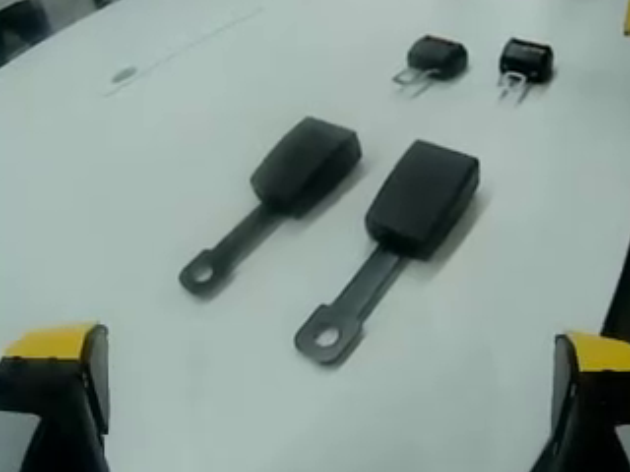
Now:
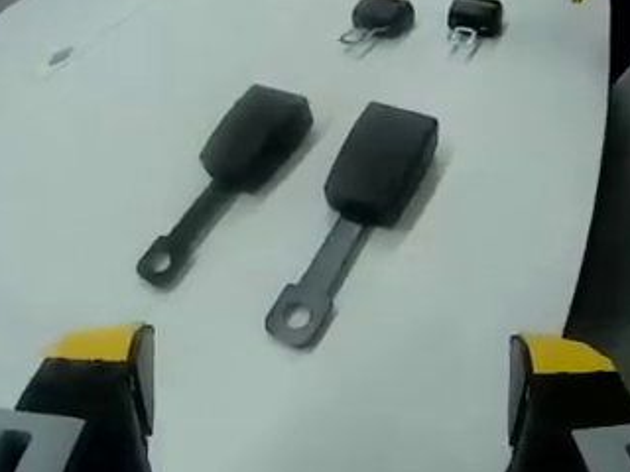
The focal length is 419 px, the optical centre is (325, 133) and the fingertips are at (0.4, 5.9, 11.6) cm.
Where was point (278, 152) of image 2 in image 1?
[326, 182]
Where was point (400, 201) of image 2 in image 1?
[438, 236]
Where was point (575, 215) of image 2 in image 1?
[608, 256]
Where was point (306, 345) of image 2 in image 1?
[332, 362]
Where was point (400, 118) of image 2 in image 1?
[443, 157]
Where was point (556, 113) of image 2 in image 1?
[597, 157]
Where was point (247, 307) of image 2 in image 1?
[279, 324]
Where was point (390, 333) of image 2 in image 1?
[415, 358]
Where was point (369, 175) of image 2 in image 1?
[410, 209]
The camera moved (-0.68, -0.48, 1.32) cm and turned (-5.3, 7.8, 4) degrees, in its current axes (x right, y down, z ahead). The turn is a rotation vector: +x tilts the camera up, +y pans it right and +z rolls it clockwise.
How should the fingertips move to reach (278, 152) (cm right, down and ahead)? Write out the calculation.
Match in image 1: (326, 182)
Lens distortion: small
Without the rotation = (326, 182) rotated by (5.3, -7.8, -4) degrees = (271, 145)
Shift in x = 271 - 278 = -7 px, too small to triangulate
Depth by eye ~ 28.2 cm
Right of the camera = (x - centre x) * depth / focal length = (278 - 325) * 28.2 / 419 = -3.2 cm
Down from the camera = (y - centre y) * depth / focal length = (152 - 133) * 28.2 / 419 = 1.3 cm
Offset = (right, down, depth) - fingertips = (-3.2, 1.3, 28.2) - (0.4, 5.9, 11.6) = (-3.6, -4.6, 16.6) cm
Would the fingertips close on that exact spot? no
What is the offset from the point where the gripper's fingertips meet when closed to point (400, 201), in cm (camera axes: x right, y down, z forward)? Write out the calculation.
Match in image 1: (438, 236)
Lens distortion: too large to triangulate
Depth by eye ~ 24.1 cm
Right of the camera = (x - centre x) * depth / focal length = (400 - 325) * 24.1 / 419 = 4.3 cm
Down from the camera = (y - centre y) * depth / focal length = (201 - 133) * 24.1 / 419 = 3.9 cm
Offset = (right, down, depth) - fingertips = (4.3, 3.9, 24.1) - (0.4, 5.9, 11.6) = (3.9, -2.0, 12.5) cm
Would the fingertips close on that exact spot? no
